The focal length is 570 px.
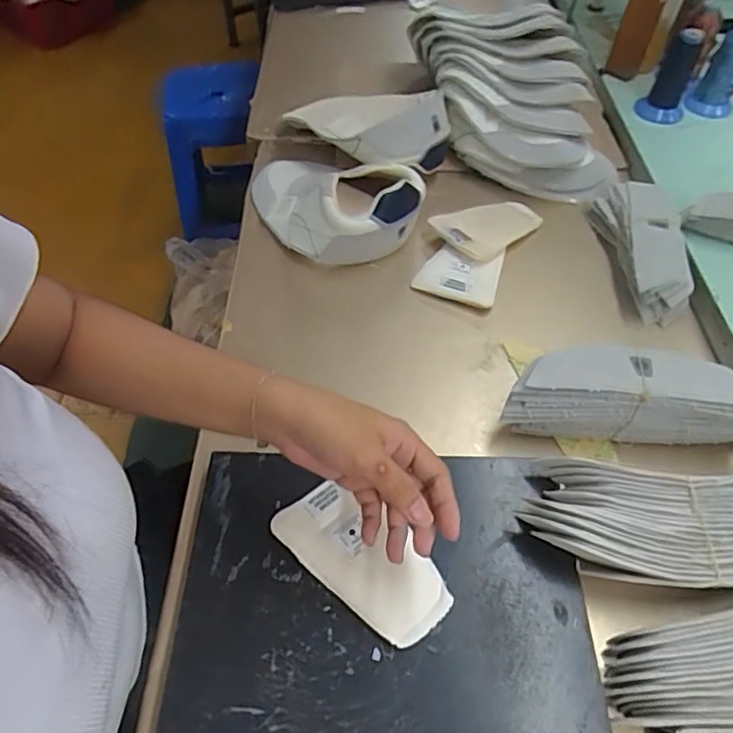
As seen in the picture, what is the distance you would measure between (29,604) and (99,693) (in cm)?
6.3

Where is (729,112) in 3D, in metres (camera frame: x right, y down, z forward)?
(0.536, -0.375, 0.844)

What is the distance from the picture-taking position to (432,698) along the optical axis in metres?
0.393

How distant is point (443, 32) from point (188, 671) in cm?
80.8

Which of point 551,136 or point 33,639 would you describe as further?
point 551,136

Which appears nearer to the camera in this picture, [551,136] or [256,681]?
[256,681]

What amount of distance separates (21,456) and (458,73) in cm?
71.2

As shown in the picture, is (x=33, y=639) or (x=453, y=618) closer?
(x=33, y=639)

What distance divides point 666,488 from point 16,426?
440mm

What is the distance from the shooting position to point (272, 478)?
0.488 metres

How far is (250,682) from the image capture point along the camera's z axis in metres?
0.396

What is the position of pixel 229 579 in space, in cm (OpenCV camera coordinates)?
(-10.5, 16.3, 43.8)

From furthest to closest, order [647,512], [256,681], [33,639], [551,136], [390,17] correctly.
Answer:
1. [390,17]
2. [551,136]
3. [647,512]
4. [256,681]
5. [33,639]

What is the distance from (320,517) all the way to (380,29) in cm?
94.7

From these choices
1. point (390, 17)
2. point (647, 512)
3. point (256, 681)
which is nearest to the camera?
point (256, 681)

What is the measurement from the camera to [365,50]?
0.996 m

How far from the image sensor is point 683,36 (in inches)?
30.69

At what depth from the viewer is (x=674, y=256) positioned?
0.620 metres

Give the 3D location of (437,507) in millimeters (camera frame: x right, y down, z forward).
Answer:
(48, 95, 383)

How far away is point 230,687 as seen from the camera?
39.4 cm

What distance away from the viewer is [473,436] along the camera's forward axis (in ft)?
1.796

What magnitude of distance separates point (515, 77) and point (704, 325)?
1.292ft

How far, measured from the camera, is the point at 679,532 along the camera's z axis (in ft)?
1.418
